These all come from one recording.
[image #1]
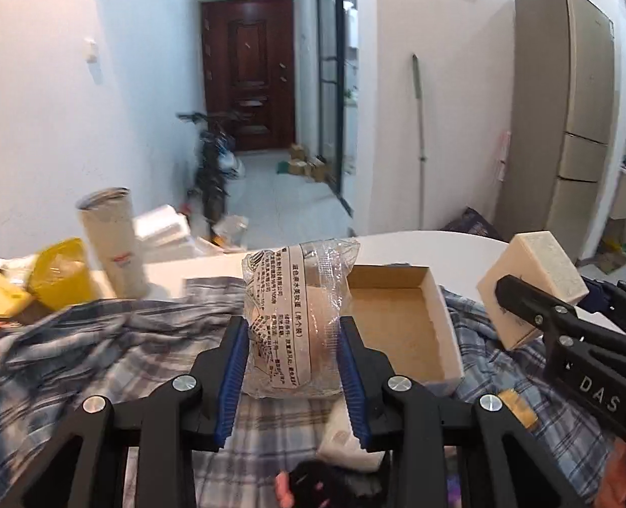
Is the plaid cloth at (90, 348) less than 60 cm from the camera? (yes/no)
Yes
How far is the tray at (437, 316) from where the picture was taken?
37.0 cm
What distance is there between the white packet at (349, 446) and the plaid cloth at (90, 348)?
30.4 cm
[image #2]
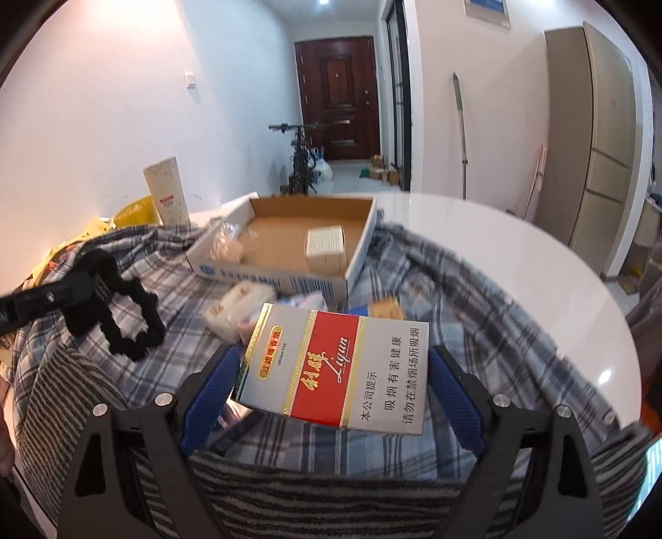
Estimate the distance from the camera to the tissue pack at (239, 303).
25.1 cm
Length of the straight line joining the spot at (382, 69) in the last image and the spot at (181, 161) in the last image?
309.5 cm
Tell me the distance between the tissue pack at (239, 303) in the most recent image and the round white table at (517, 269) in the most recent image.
37.8 cm
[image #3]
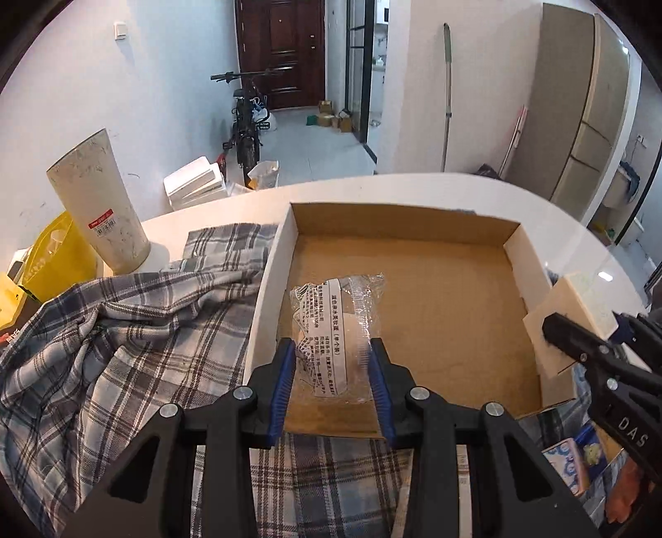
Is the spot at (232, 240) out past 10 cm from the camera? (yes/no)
Yes
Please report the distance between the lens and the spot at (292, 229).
22.4 cm
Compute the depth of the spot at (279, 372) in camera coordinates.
8.8 cm
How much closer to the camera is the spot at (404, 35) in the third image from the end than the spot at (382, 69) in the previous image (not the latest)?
137.9 cm
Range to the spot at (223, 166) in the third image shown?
132.6 cm
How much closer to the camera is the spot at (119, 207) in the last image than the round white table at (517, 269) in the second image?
11.3 cm
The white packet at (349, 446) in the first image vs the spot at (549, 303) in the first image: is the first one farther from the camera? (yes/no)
Yes
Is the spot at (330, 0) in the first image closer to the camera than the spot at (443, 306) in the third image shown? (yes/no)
No
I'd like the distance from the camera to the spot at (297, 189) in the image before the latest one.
193.7 cm
